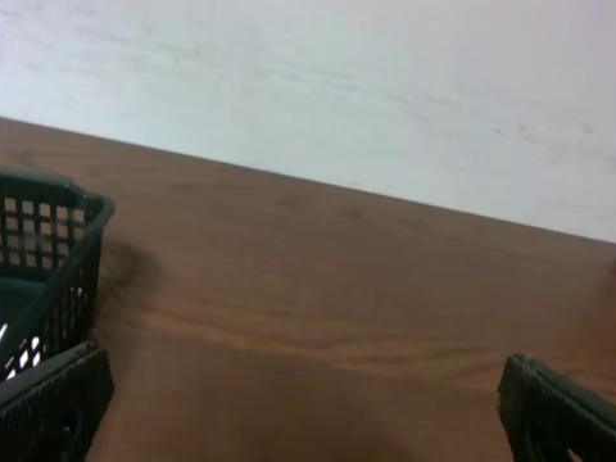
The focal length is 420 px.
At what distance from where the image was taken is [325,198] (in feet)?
1.920

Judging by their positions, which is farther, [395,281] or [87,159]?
[87,159]

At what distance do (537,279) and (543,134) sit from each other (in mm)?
210

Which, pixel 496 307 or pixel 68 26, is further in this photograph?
pixel 68 26

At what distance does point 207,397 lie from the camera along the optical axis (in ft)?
0.920

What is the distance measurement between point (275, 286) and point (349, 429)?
0.498 ft

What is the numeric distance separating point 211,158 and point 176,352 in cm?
35.3

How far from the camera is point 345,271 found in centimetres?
44.4

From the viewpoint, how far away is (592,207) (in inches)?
25.36

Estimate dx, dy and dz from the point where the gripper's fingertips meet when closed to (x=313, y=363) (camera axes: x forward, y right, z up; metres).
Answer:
(0.232, 0.006, -0.070)

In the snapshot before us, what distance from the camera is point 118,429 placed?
24.9 centimetres

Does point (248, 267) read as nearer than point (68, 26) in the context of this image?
Yes

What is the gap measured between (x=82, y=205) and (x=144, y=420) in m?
0.156

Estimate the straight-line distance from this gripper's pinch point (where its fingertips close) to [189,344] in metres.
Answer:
0.243

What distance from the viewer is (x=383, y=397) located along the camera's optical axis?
313 mm

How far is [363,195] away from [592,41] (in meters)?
0.346

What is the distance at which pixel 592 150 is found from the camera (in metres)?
0.597

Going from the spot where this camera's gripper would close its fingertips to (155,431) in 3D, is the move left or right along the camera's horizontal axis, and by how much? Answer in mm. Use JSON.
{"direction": "left", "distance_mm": 92}

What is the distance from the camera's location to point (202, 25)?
50.5cm

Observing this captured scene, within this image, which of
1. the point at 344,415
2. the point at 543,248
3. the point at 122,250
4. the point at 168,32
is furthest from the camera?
the point at 543,248

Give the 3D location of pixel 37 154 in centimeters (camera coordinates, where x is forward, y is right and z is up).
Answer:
(51.3, -33.9, 9.6)

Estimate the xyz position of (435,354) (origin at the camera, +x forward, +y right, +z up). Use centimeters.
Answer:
(36.6, 11.2, -10.8)

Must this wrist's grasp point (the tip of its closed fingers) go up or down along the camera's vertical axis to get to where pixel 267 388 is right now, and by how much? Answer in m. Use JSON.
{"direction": "down", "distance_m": 0.078}

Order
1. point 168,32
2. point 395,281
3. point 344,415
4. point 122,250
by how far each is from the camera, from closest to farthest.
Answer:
point 344,415 < point 122,250 < point 395,281 < point 168,32

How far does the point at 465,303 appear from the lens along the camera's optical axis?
44.4cm

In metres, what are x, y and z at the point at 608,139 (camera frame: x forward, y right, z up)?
(0.588, 0.425, 0.129)

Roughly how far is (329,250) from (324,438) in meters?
0.229
